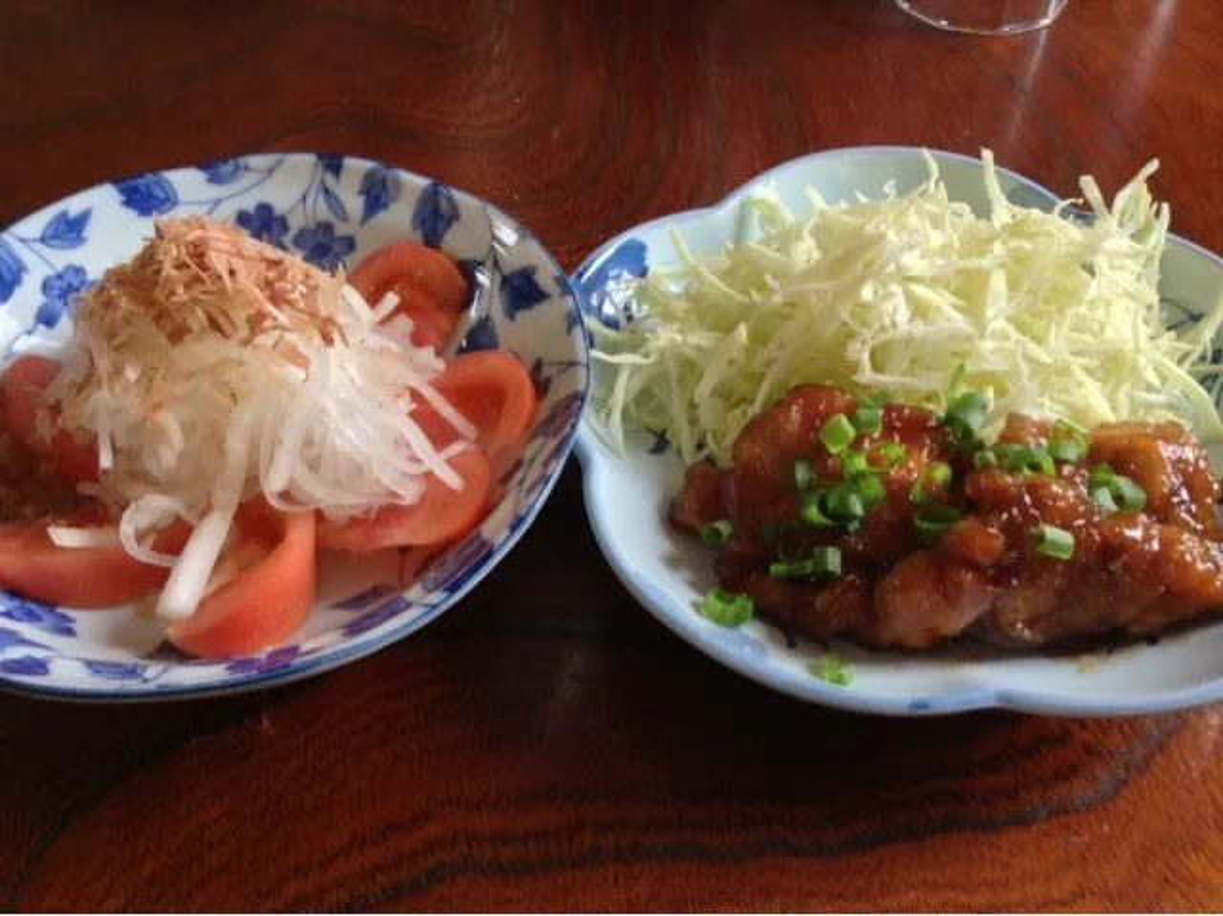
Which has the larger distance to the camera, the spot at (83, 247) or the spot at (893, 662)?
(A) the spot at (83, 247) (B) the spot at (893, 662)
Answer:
A
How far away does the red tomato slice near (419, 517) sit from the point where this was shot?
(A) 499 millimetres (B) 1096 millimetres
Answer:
A
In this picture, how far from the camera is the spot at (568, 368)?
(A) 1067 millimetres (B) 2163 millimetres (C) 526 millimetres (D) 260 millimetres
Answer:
C
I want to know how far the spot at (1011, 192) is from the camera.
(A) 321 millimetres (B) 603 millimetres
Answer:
B
